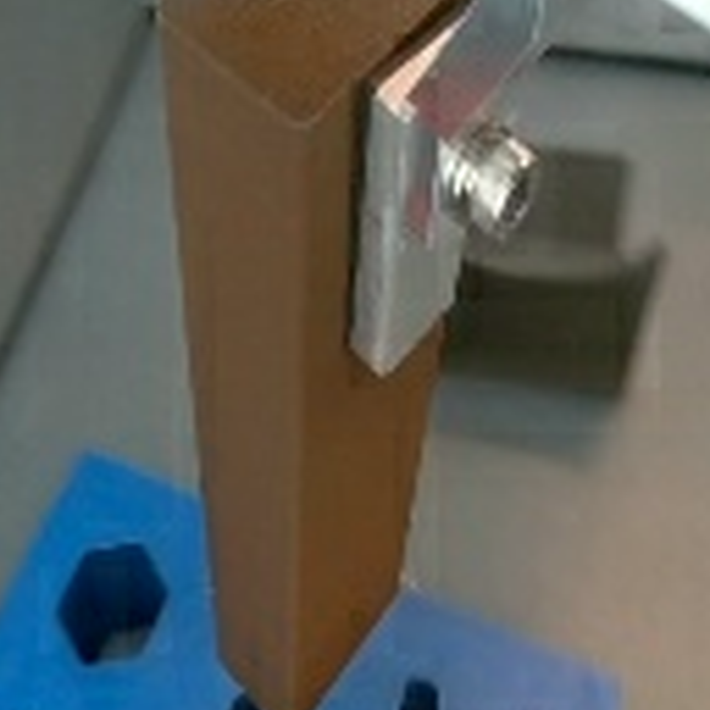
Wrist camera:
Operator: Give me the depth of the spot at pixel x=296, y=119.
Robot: 112 millimeters, roughly.
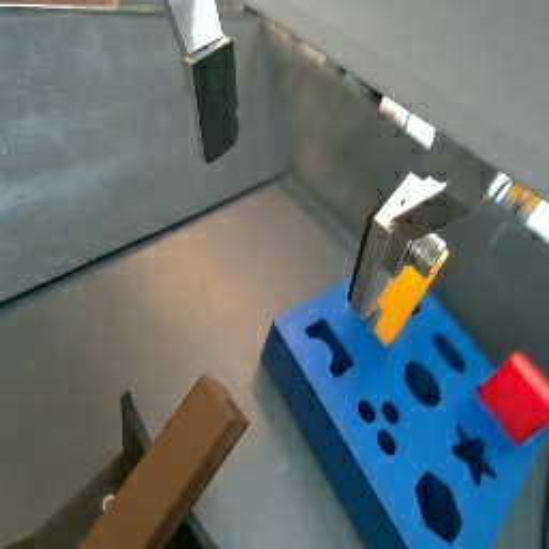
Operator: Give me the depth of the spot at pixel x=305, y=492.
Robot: 312 millimeters, roughly.
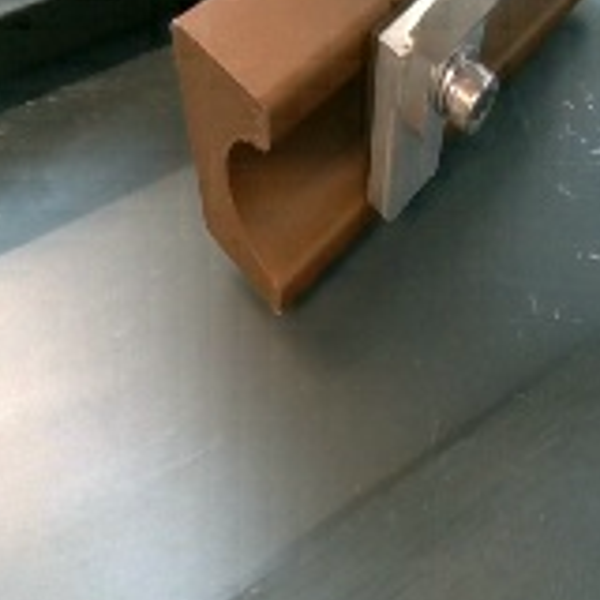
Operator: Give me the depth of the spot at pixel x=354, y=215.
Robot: 140 millimeters, roughly.
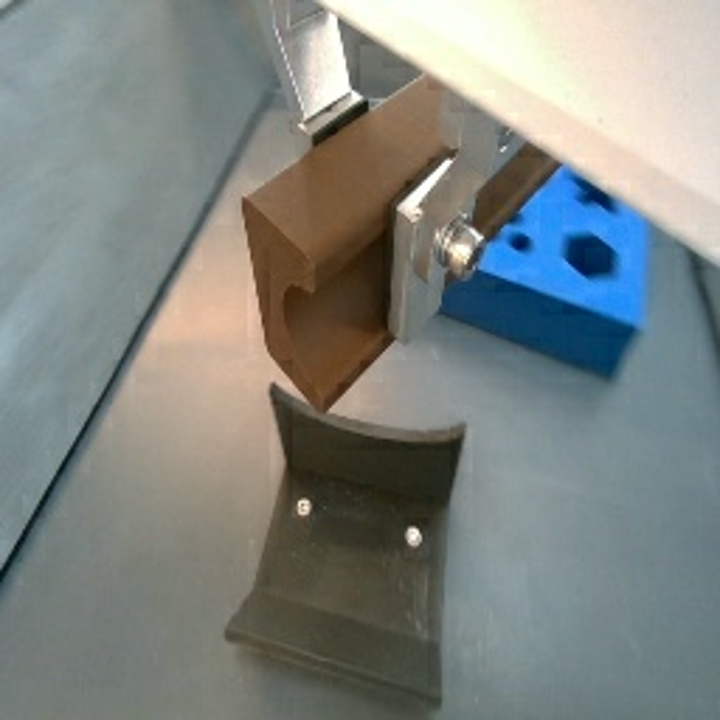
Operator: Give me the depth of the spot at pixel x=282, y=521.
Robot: 302 millimeters, roughly.
